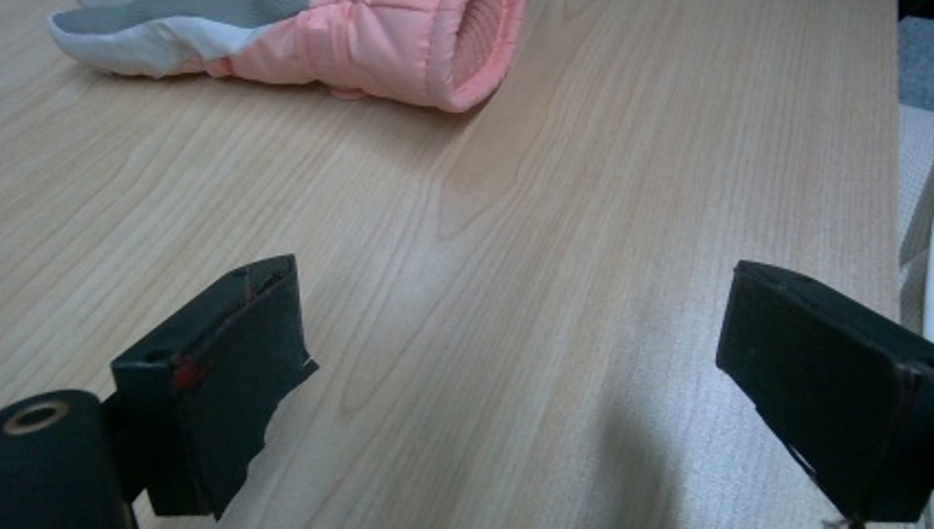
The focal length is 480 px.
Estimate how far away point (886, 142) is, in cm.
16.2
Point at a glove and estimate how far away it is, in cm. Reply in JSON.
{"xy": [419, 51], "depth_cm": 15.4}
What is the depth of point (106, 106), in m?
0.200
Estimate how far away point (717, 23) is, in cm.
20.4
